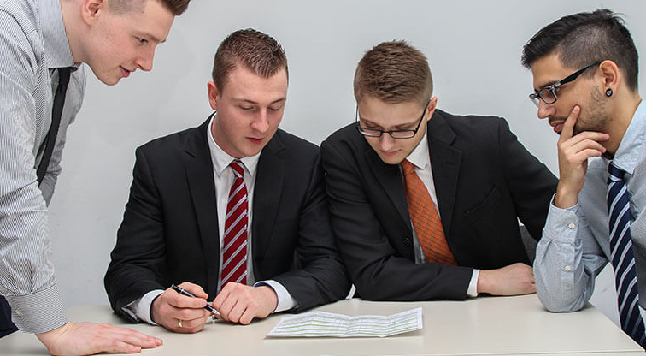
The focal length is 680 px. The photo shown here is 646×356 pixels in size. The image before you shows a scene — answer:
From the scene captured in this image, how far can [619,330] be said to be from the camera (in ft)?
5.18

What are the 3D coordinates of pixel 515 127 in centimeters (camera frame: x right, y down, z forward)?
(85, -23, 298)

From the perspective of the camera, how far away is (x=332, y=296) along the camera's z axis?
2042 millimetres

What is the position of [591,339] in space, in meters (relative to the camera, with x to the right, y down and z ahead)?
(0.60, 0.36, 1.52)

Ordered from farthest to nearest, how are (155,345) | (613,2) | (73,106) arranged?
(613,2) → (73,106) → (155,345)

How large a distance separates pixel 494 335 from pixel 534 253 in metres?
0.85

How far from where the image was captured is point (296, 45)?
2981 millimetres

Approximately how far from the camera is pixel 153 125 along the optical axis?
3029 millimetres

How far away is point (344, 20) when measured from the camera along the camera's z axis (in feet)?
9.72

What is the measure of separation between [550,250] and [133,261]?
125 cm

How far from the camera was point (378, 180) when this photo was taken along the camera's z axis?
2.20m

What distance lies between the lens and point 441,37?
9.68 feet

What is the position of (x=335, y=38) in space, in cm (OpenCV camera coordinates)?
(5, -61, 297)

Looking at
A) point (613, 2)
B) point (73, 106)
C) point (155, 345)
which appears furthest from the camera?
point (613, 2)

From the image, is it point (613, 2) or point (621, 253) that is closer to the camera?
point (621, 253)

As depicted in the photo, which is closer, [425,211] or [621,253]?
[621,253]

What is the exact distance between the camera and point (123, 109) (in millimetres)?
3026

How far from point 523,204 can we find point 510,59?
0.96m

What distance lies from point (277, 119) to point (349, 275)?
548 mm

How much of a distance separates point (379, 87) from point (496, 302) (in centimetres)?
71

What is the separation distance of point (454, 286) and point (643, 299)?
0.50m

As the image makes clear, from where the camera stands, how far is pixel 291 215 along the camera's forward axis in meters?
2.25
